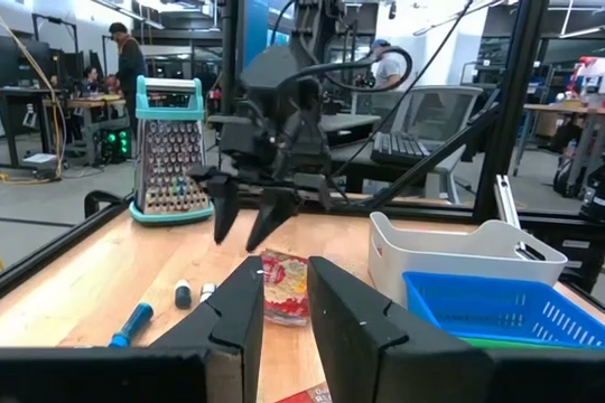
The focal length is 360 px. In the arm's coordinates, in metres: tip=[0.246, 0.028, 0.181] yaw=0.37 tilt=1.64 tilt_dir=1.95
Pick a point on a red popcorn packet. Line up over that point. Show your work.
Red popcorn packet: at (284, 266)
Going straight down, the gripper lands: below the image
Gap right in the image ≈ 0.035 m
Gap up in the image ≈ 0.353 m
Image right, in the arm's axes = (cos(yaw), sin(yaw)) = (cos(0.37), sin(0.37)) = (0.932, 0.362)
Image up, in the arm's axes = (-sin(yaw), cos(yaw)) = (-0.362, 0.932)
Move = gap right · image right + gap up · image up = 0.035 · (0.932, 0.362) + 0.353 · (-0.362, 0.932) = (-0.095, 0.342) m
Target = tip + move = (0.246, 0.028) + (-0.095, 0.342) = (0.151, 0.370) m
Distance to move = √((-0.095)² + 0.342²) = 0.355 m
Lined up before moving (within 0.02 m)? 0.355 ≥ 0.02, so no
